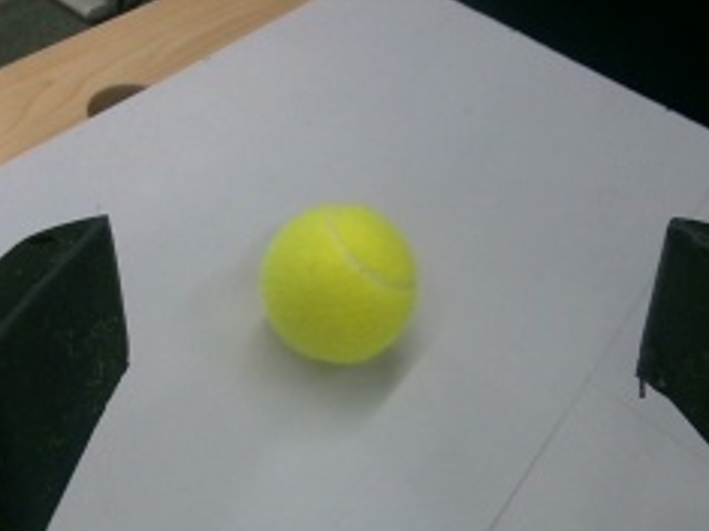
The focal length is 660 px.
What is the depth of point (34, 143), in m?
0.388
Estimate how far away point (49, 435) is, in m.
0.081
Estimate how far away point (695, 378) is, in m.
0.093
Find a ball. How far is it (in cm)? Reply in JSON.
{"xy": [339, 285], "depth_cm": 25.0}
